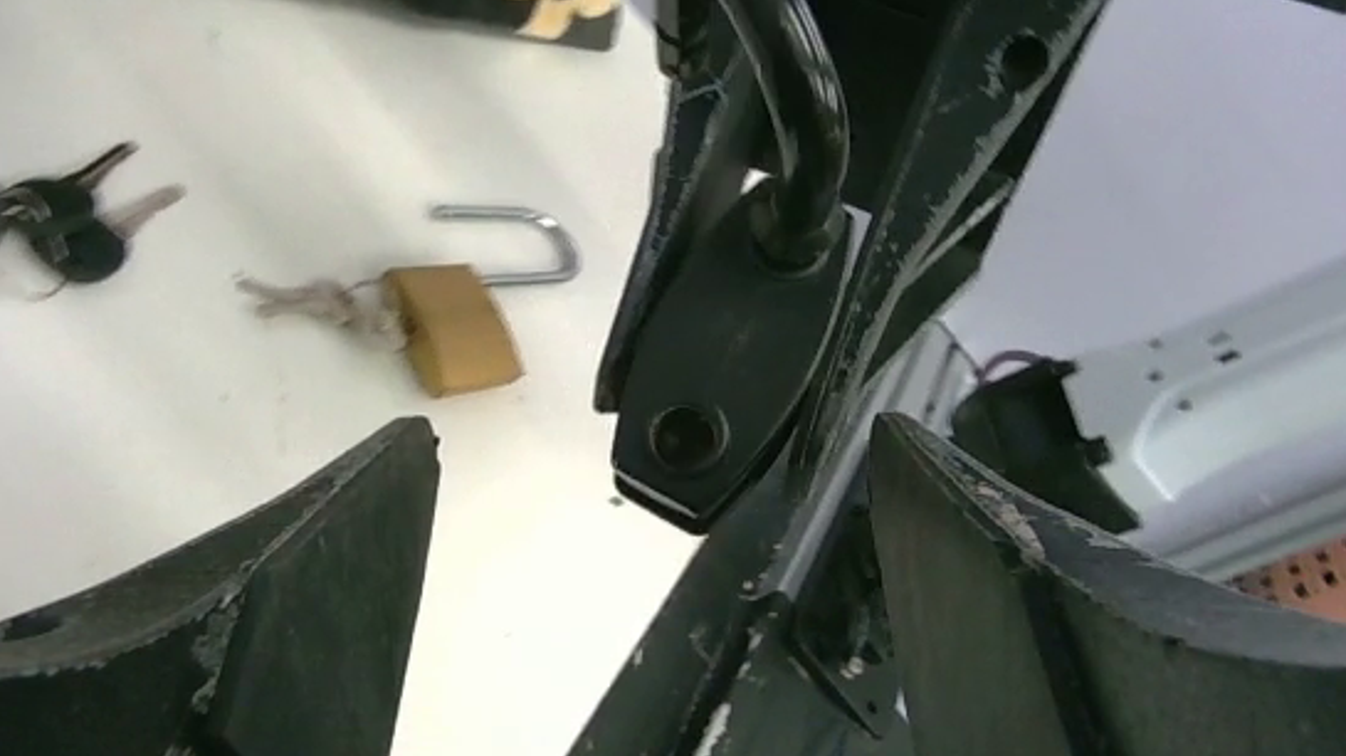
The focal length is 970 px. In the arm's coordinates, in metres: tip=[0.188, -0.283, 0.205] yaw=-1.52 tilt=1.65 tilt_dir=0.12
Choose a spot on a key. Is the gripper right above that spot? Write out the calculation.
Key: pixel (82, 255)
Going straight down, the gripper lands at: (648, 433)
Gap right in the picture ≈ -0.087 m
Gap up in the picture ≈ 0.141 m
Picture right, in the arm's axes = (cos(yaw), sin(yaw)) = (cos(-1.52), sin(-1.52)) = (0.051, -0.999)
Picture up, in the arm's axes = (-sin(yaw), cos(yaw)) = (0.999, 0.051)
Move = gap right * picture right + gap up * picture up = -0.087 * (0.051, -0.999) + 0.141 * (0.999, 0.051) = (0.136, 0.094) m
New position = tip + move = (0.188, -0.283) + (0.136, 0.094) = (0.324, -0.189) m
Length of the move = sqrt(0.136^2 + 0.094^2) = 0.165 m
Lined up (within 0.02 m)? 0.165 >= 0.02, so no
